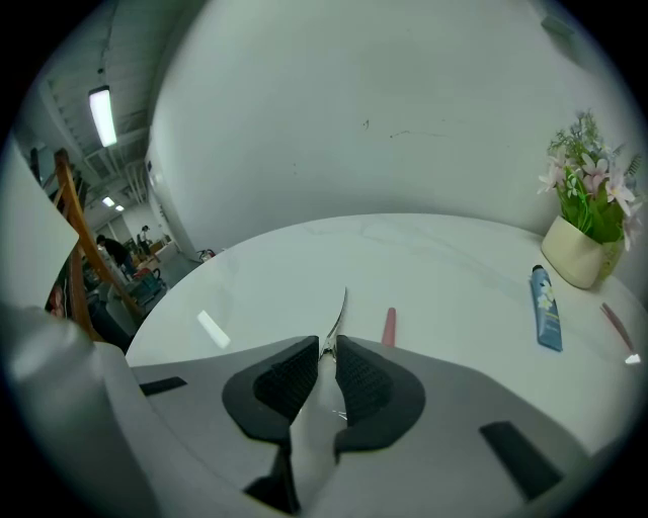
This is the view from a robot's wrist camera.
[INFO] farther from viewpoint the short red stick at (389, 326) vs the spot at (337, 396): short red stick at (389, 326)
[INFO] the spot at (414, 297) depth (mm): 148
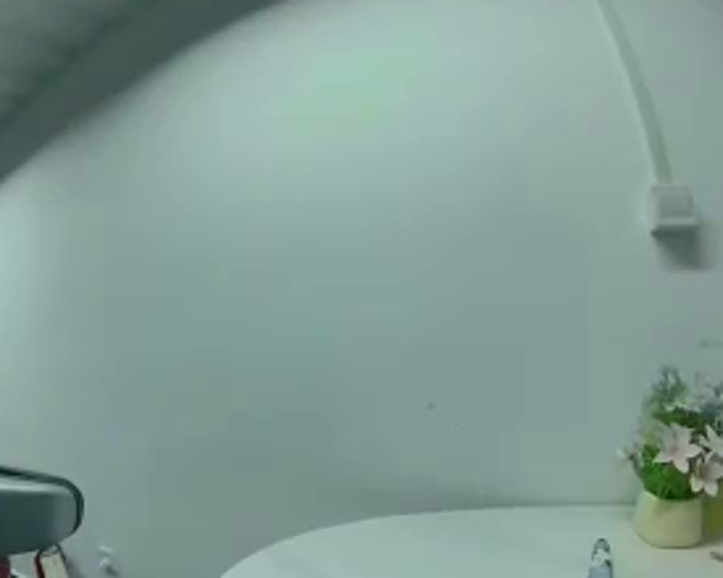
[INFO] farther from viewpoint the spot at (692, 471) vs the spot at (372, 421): spot at (372, 421)
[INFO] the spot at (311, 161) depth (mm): 1028
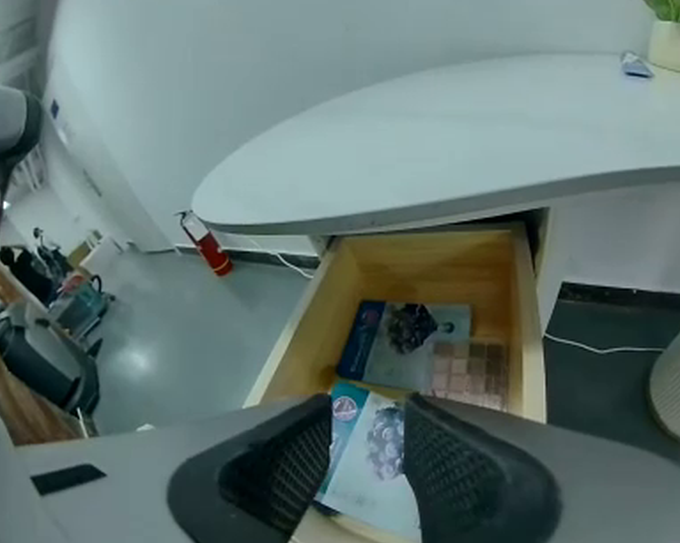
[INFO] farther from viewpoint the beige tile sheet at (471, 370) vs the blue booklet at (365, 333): blue booklet
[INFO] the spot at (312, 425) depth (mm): 92
